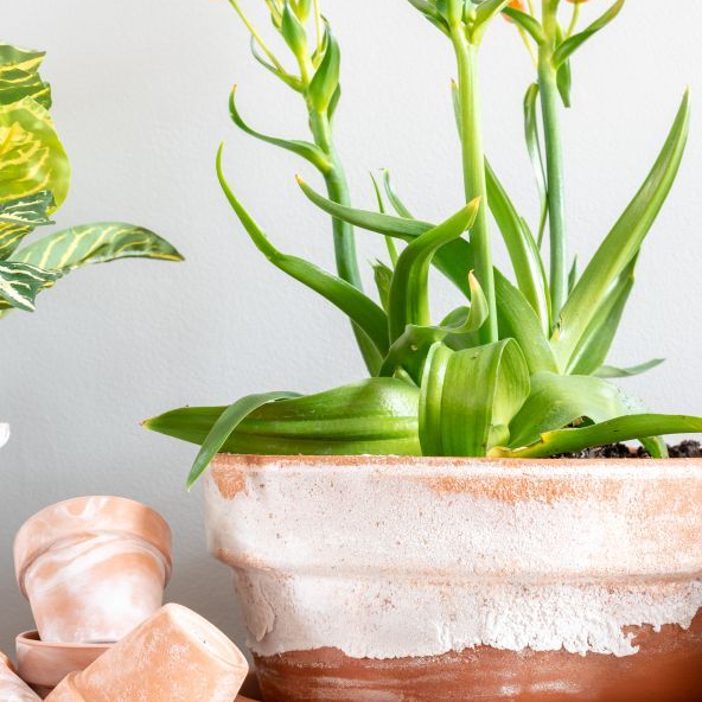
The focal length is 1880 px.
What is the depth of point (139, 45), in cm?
103.7
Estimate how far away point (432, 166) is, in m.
1.031
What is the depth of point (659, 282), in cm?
102.7
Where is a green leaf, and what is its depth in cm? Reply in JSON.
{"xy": [625, 432], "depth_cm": 77.2}
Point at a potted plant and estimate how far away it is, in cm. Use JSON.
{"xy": [472, 399], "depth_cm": 77.7}
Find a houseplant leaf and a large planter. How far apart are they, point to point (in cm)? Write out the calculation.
Houseplant leaf: pixel (471, 397), depth: about 77.7 cm
Large planter: pixel (497, 580), depth: about 76.0 cm
Gap in the image plane: about 7.3 cm
Depth gap = 77.7 - 76.0 = 1.7 cm
Straight-line distance = sqrt(gap in the image plane^2 + depth gap^2) = sqrt(7.3^2 + 1.7^2) = 7.5 cm
